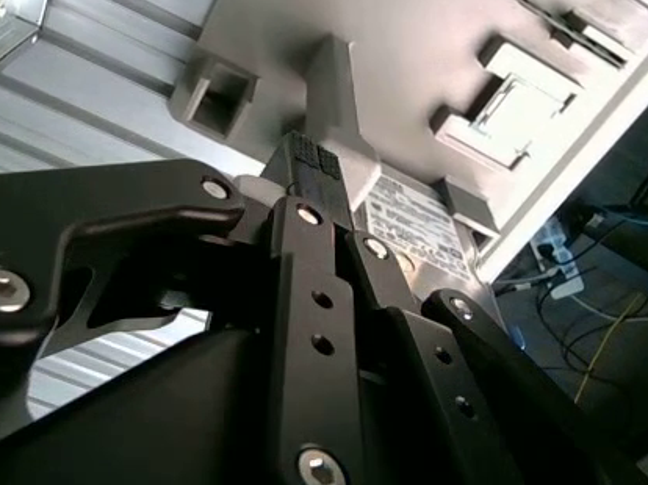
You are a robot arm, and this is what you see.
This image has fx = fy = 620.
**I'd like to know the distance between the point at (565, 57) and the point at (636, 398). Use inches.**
64.3 inches.

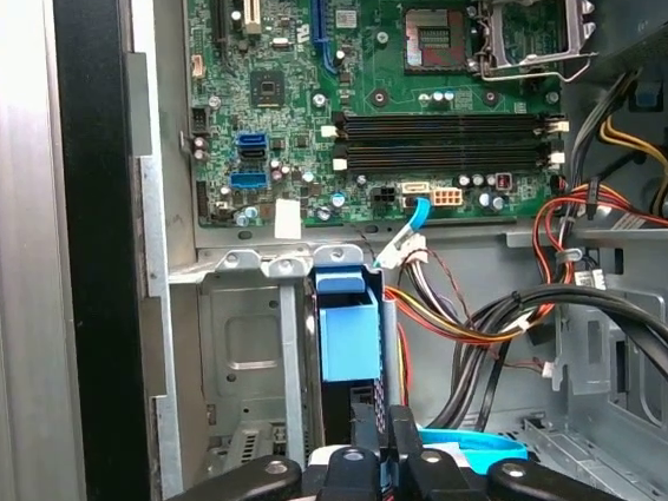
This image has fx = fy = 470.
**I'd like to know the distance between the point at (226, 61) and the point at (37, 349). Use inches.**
9.0 inches.

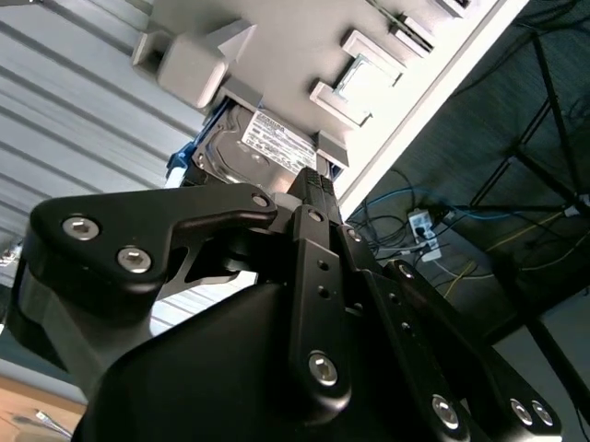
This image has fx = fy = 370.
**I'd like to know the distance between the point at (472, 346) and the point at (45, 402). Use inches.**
41.9 inches.

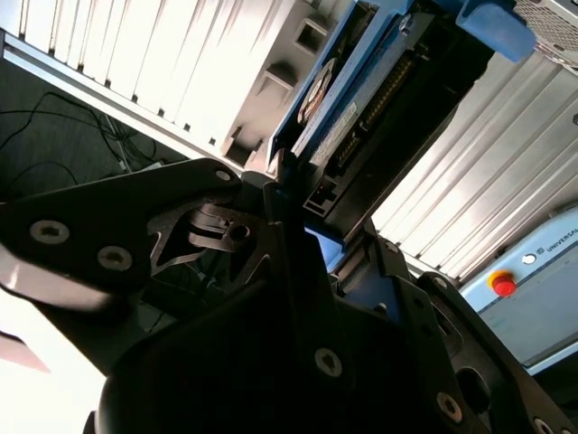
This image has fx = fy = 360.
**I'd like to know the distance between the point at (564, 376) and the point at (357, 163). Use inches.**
80.0 inches.

